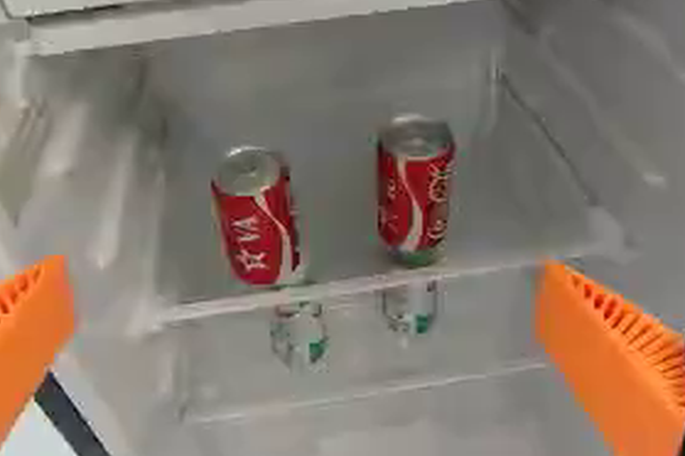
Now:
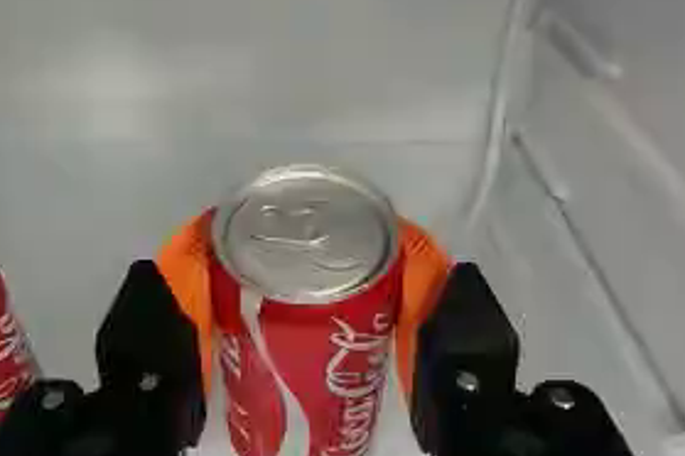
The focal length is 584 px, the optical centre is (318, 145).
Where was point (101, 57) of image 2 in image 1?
[245, 62]
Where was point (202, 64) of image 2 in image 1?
[304, 58]
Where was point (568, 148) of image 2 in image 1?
[530, 76]
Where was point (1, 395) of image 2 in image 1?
[284, 204]
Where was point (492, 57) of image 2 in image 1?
[481, 28]
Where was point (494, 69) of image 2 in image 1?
[484, 35]
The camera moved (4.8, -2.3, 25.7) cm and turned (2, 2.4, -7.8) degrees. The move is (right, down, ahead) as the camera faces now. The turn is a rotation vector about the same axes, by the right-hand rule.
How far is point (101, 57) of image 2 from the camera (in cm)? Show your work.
Match in image 1: (245, 62)
Lens distortion: small
With the camera's turn undone = (245, 62) rotated by (-2, -2.4, 7.8) degrees = (231, 71)
Parallax in x = 231 − 101 = 130 px
Pixels from centre = 231 − 318 = -87 px
Depth = (focal length × move right − pixels from centre × move ahead) / parallax = (584 × 4.8 − (-87) × 25.7) / 130 = (2803.2 − (-2235.9)) / 130 = 5039.1 / 130 = 38.8 cm
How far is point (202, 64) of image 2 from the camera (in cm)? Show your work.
Match in image 1: (304, 58)
Lens distortion: small
With the camera's turn undone = (304, 58) rotated by (-2, -2.4, 7.8) degrees = (290, 76)
Parallax in x = 290 − 202 = 88 px
Pixels from centre = 290 − 318 = -28 px
Depth = (focal length × move right − pixels from centre × move ahead) / parallax = (584 × 4.8 − (-28) × 25.7) / 88 = (2803.2 − (-719.6)) / 88 = 3522.8 / 88 = 40.0 cm
